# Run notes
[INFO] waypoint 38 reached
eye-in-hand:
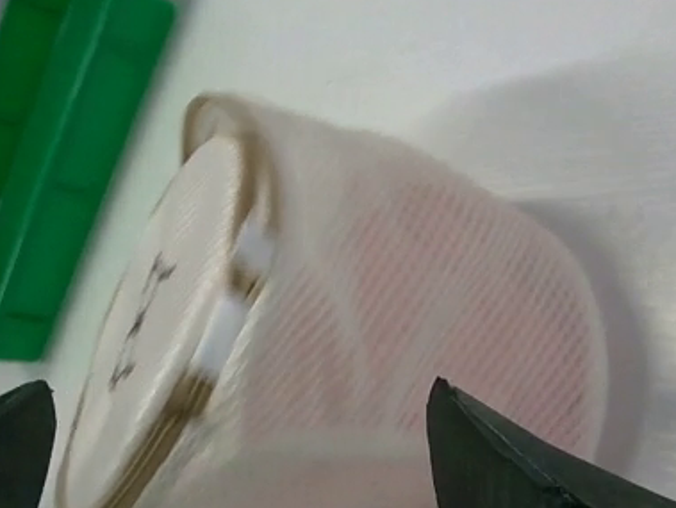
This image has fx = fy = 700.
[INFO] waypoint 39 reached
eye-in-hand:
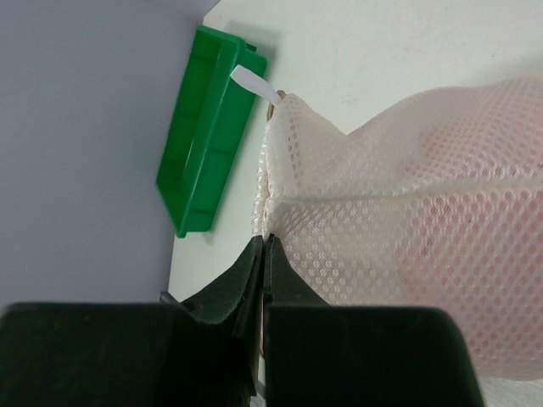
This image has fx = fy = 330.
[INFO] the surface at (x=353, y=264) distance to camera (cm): 16.3
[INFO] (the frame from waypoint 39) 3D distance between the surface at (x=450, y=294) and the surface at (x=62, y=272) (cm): 81.8
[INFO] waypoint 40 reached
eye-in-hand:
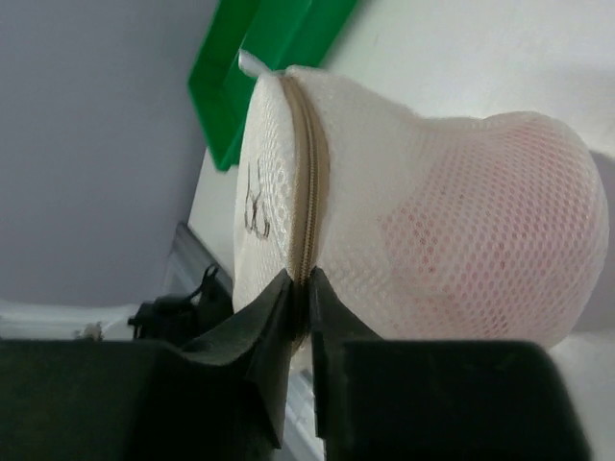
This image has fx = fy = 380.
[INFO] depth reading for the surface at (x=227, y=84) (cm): 68.2
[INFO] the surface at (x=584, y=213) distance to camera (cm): 16.2
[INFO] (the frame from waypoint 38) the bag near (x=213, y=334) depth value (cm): 19.4
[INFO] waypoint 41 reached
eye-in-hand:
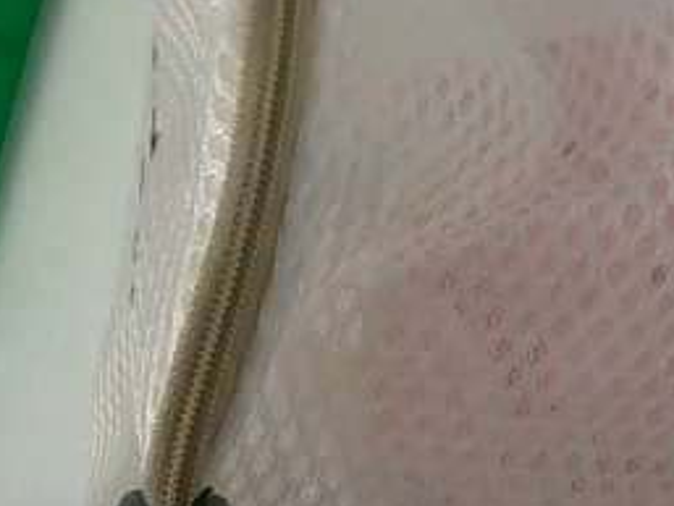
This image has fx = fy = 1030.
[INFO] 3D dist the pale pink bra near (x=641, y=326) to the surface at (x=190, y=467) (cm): 7.2
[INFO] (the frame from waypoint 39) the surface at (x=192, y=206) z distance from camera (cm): 60.8
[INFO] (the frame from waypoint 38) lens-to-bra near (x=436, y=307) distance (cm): 23.2
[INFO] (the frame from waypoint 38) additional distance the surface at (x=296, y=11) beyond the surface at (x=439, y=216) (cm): 23.2
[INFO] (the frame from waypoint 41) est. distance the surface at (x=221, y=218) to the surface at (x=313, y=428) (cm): 3.2
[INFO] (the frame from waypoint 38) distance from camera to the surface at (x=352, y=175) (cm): 22.2
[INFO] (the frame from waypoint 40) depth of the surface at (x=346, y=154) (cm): 15.2
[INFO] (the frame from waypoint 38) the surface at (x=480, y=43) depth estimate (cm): 36.6
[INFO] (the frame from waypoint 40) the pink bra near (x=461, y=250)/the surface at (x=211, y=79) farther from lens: surface at (x=211, y=79)
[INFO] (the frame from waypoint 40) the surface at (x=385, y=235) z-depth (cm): 14.3
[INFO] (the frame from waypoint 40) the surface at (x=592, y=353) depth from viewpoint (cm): 24.4
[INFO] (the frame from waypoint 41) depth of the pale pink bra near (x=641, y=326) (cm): 16.0
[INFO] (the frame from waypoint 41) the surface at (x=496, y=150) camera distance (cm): 15.3
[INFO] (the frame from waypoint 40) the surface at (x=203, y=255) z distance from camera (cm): 70.8
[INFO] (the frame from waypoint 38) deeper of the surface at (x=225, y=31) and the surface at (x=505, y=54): surface at (x=225, y=31)
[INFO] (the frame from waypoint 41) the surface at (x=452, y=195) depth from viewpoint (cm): 15.0
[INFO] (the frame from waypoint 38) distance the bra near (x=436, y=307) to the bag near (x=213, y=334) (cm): 7.6
